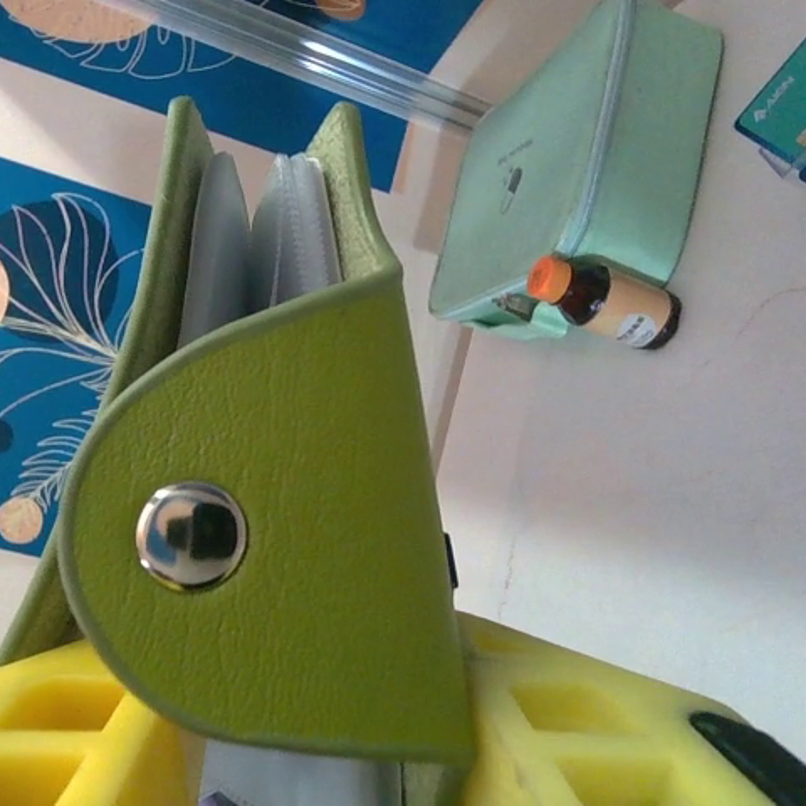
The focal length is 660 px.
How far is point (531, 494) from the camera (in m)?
0.563
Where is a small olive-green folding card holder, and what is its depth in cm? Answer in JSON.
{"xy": [324, 650], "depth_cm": 6.1}
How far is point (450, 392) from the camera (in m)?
0.792
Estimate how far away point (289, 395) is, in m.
0.064
